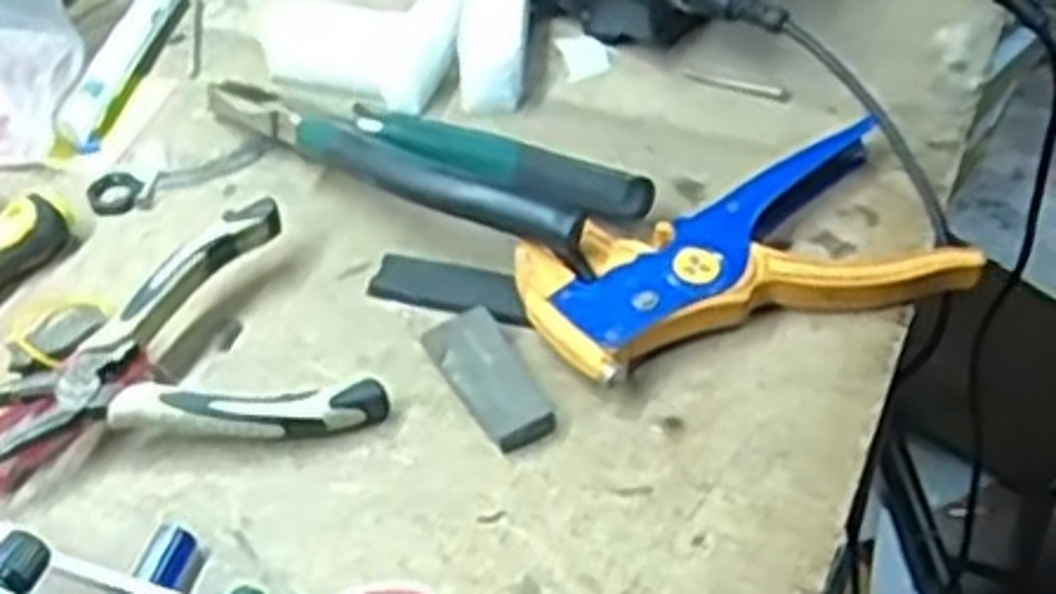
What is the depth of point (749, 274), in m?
0.504
